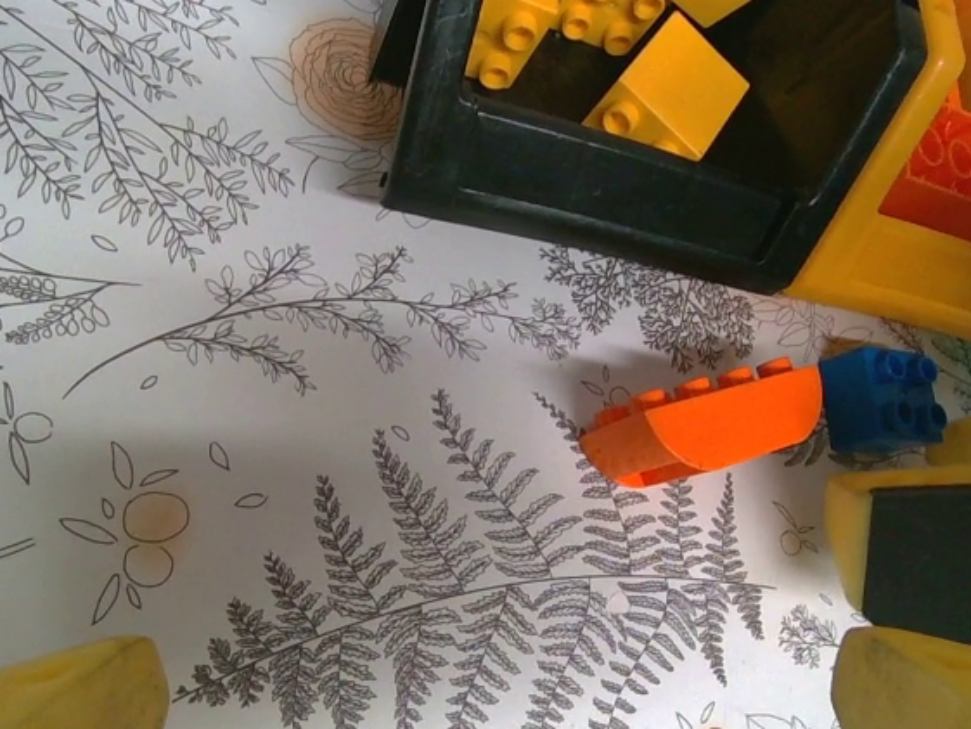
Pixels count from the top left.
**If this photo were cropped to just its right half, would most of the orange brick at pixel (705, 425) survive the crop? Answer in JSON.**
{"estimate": "yes"}

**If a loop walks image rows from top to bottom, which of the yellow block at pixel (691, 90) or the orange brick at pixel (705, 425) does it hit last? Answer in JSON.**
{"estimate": "the orange brick"}

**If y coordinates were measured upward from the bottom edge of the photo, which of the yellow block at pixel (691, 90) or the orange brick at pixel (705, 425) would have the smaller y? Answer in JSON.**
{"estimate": "the orange brick"}

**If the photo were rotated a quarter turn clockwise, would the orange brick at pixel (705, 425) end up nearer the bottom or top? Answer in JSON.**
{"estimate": "bottom"}

